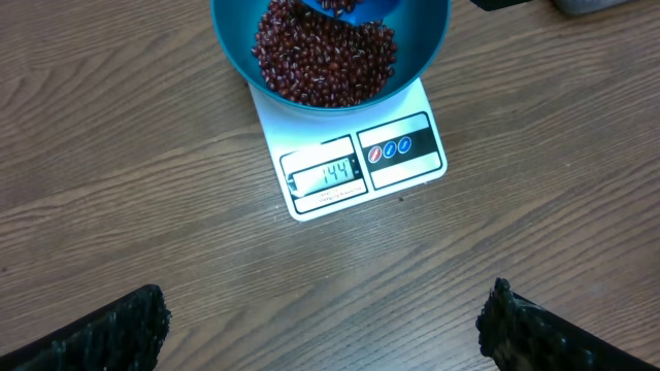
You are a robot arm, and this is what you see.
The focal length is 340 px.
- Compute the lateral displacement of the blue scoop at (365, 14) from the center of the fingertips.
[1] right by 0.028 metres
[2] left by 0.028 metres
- [1]
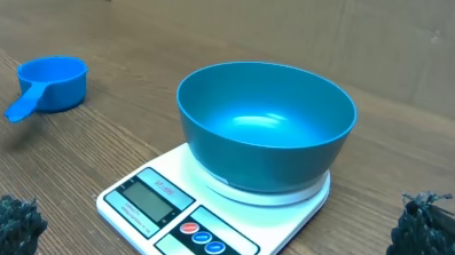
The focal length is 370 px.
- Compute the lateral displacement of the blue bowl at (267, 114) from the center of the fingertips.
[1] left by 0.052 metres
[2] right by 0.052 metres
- [2]
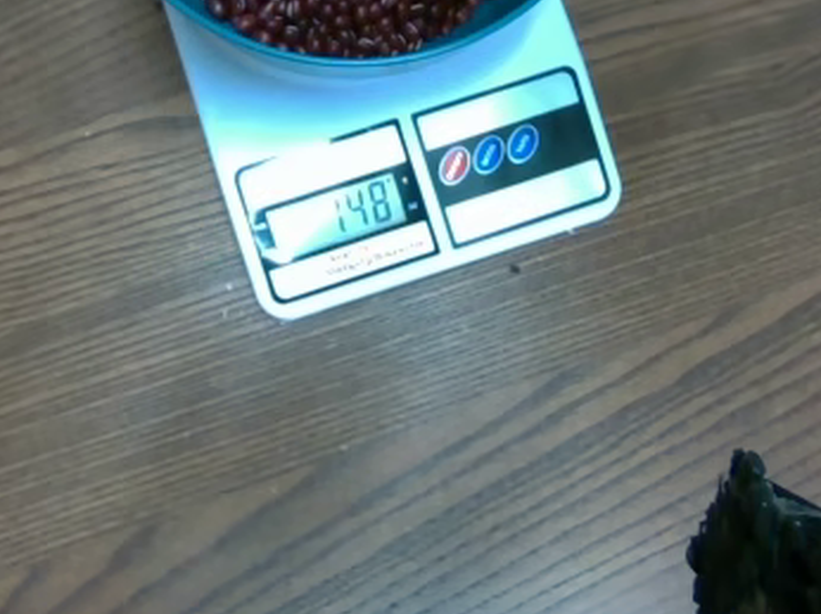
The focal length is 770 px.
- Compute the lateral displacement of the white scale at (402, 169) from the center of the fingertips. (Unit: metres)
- Right by 0.019 metres.
